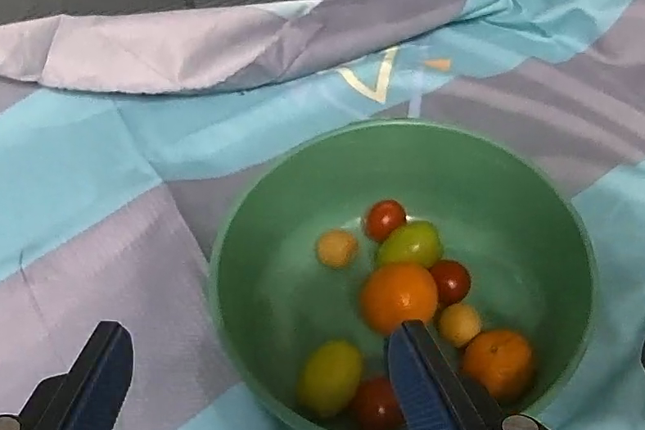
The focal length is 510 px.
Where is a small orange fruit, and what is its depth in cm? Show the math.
Pixel: (397, 292)
Edges: (360, 308), (435, 283)
Size in the image = √((435 - 360)² + (308 - 283)²) = 79 px
Actual size ≈ 4.6 cm
Depth = focal length · actual size / size in the image = 510 · 4.6 / 79 = 29.7 cm
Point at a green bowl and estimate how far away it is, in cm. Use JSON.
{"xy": [502, 218], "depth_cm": 30.1}
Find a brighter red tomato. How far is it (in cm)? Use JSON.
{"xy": [374, 407], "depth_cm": 24.6}
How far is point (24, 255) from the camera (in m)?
0.355
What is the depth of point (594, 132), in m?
0.387
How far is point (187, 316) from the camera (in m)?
0.300
